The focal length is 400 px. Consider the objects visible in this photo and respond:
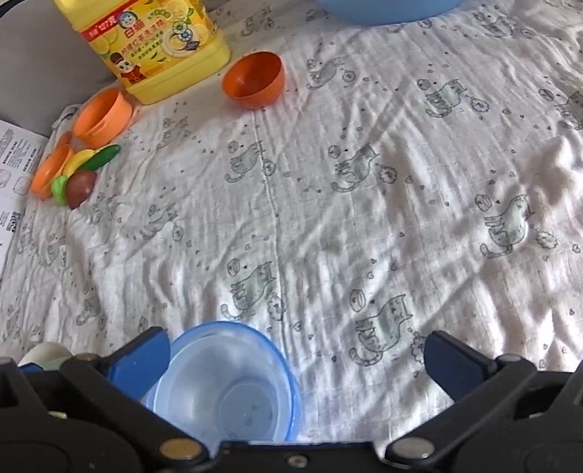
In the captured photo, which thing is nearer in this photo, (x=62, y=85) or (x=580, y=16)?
(x=580, y=16)

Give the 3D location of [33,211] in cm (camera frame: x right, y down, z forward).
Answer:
(-39.5, -3.9, 51.2)

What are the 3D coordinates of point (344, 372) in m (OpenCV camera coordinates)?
(0.032, 0.084, 0.232)

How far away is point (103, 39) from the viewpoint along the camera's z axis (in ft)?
1.314

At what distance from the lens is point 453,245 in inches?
9.38

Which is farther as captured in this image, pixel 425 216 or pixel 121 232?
pixel 121 232

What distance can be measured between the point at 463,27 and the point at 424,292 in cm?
27.9

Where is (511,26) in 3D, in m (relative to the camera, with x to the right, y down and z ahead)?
(0.220, -0.211, 0.311)

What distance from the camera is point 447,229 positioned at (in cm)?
24.6

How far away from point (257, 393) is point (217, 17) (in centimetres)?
49.4

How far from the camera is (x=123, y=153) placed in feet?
1.511

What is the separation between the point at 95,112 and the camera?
20.61 inches

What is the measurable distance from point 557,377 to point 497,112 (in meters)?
0.259

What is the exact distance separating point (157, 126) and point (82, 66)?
0.970 ft

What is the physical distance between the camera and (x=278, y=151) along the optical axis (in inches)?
13.80

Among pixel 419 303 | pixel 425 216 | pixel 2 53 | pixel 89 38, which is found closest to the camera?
pixel 419 303

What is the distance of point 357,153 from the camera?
31.2cm

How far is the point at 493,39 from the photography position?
1.012ft

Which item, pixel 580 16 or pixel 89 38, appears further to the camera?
pixel 89 38

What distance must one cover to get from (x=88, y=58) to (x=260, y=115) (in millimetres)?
419

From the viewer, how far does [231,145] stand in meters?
0.380

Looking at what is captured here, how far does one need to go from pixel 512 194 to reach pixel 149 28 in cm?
41.6

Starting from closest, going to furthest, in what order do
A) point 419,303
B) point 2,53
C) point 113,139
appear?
1. point 419,303
2. point 113,139
3. point 2,53
